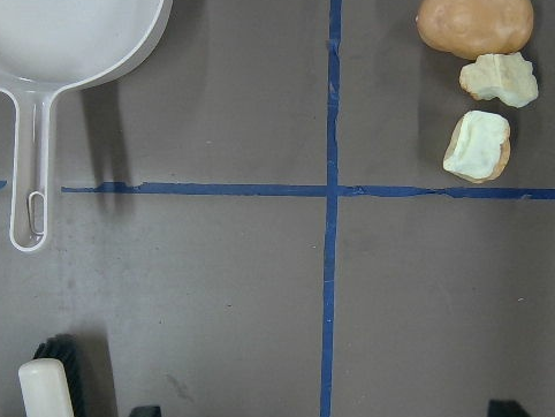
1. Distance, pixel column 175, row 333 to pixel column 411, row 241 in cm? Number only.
23.8
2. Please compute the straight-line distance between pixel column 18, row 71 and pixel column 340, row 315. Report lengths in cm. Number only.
36.8
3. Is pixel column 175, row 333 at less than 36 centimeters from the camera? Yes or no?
No.
